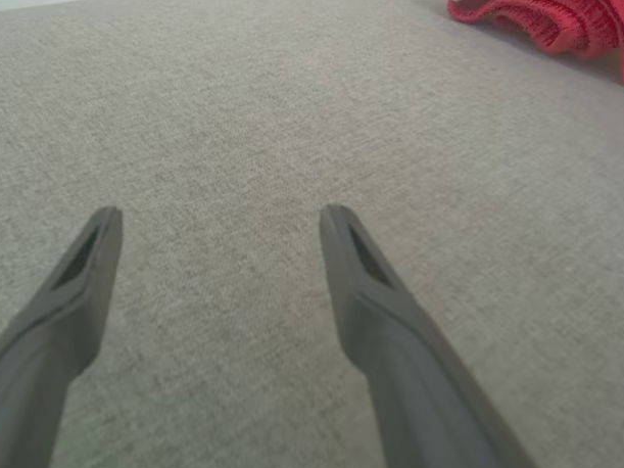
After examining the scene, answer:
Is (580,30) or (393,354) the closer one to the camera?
(393,354)

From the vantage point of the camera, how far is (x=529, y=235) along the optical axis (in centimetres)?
17.3

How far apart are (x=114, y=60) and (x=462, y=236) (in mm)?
161

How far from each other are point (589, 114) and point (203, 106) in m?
0.184

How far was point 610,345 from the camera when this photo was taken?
0.149m

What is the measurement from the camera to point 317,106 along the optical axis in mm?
204

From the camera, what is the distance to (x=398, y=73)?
245 millimetres

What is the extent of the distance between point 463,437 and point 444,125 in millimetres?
167

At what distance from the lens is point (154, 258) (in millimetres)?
126

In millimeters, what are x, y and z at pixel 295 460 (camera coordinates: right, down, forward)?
(-3, 45, 101)

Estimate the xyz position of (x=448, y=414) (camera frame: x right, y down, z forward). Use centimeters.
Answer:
(1.8, 2.4, 7.0)

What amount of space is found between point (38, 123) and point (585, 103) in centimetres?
25.4

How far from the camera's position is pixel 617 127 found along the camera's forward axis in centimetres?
25.2

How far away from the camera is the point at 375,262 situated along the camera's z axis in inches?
3.76

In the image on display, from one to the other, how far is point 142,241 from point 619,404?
0.126 metres

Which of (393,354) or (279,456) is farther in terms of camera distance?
(279,456)

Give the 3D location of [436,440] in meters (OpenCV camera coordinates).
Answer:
(0.016, 0.027, 0.069)

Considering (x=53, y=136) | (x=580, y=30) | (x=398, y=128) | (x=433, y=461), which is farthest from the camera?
(x=580, y=30)

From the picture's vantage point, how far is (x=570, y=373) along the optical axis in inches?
5.43

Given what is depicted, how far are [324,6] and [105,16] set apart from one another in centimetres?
13.8

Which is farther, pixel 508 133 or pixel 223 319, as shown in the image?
pixel 508 133

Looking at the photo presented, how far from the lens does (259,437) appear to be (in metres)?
0.102

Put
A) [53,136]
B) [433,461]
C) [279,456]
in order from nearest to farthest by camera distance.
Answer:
[433,461]
[279,456]
[53,136]
